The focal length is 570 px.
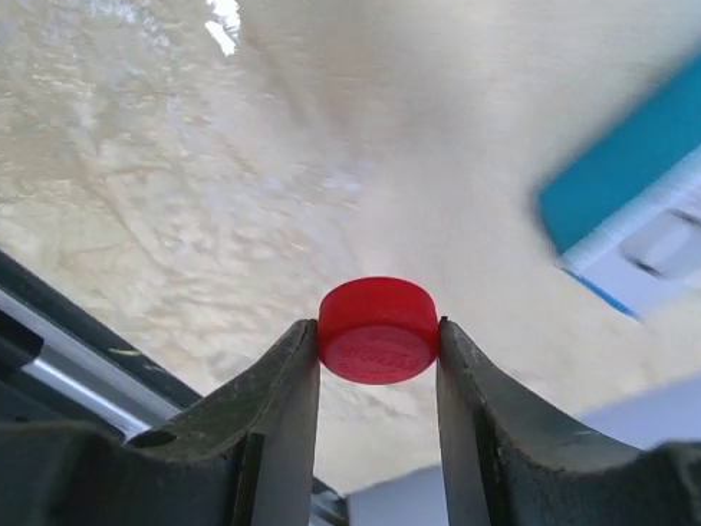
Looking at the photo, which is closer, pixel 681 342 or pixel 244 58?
pixel 244 58

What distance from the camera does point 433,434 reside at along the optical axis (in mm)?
324

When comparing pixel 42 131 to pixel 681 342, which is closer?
pixel 42 131

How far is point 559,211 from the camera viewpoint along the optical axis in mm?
191

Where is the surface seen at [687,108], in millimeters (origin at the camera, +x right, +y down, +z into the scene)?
(103, -47, 166)

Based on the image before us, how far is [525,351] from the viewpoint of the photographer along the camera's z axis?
276 mm

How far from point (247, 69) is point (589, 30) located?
0.103 m

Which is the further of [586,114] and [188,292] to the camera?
[188,292]

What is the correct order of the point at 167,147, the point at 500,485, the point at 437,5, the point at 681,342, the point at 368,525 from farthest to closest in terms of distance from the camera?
the point at 368,525, the point at 681,342, the point at 167,147, the point at 437,5, the point at 500,485

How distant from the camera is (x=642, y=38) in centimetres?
16.9

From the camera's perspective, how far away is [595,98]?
182 millimetres

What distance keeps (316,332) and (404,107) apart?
3.26 inches

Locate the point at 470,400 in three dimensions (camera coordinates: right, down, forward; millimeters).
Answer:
(19, 22, 90)

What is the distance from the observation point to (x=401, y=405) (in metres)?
0.299

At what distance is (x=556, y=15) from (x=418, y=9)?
4.2 centimetres

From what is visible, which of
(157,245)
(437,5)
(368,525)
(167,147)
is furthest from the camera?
(368,525)

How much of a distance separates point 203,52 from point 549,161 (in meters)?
0.121

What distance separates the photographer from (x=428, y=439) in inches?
12.89

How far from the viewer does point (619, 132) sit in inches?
7.23

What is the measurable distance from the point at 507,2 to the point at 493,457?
135mm

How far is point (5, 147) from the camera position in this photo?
178 mm

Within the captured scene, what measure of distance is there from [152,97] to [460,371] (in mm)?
124

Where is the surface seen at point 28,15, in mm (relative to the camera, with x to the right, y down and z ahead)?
(-85, -65, 152)
